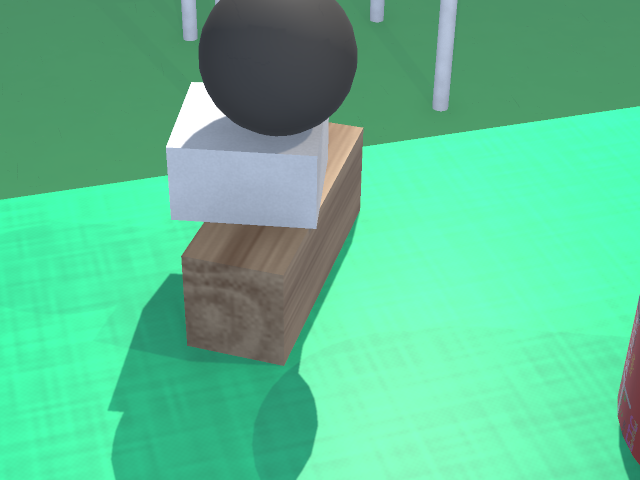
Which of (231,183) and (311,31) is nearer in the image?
(311,31)

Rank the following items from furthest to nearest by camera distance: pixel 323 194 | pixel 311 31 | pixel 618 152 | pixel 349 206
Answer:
pixel 618 152
pixel 349 206
pixel 323 194
pixel 311 31

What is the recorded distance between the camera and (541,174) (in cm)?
41.3

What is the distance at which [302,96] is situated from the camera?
299 millimetres

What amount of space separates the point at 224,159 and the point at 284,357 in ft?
0.19

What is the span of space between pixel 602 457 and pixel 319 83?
0.395 ft

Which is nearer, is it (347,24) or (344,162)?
(347,24)

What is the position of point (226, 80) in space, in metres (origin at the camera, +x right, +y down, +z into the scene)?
(-0.024, -0.041, 0.300)

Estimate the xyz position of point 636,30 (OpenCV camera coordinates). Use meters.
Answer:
(0.633, -0.419, 2.334)

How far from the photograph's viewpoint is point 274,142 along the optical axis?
0.32 metres

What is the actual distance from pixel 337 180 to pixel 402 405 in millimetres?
74

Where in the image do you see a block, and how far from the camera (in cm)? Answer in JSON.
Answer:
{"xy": [242, 169], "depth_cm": 31.8}

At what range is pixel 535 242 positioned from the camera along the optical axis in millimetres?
379

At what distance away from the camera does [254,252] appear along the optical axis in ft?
1.04

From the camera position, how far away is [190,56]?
2.21 m

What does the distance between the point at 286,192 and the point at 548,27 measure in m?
2.11

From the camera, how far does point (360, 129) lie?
37.4 cm

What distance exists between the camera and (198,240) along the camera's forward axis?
322mm
